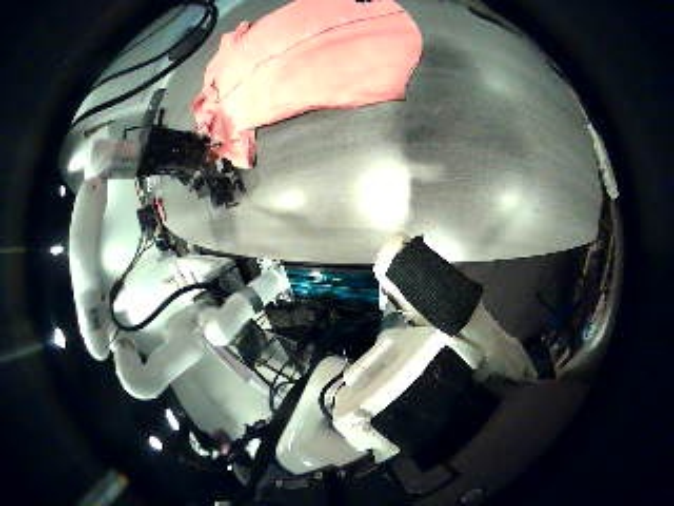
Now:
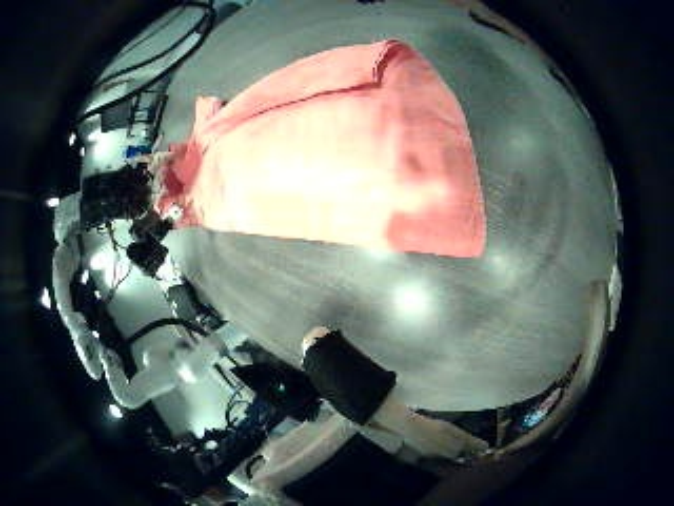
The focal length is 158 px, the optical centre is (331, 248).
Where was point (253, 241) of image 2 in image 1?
[284, 122]
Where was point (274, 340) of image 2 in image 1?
[313, 230]
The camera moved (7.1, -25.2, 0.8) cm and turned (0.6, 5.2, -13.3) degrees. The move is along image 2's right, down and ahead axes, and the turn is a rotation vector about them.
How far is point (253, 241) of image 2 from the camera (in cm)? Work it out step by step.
In image 1: (284, 122)
Lens distortion: too large to triangulate
Estimated depth ≈ 24.3 cm
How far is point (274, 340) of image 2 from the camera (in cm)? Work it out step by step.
In image 1: (313, 230)
Lens distortion: too large to triangulate
Estimated depth ≈ 31.7 cm
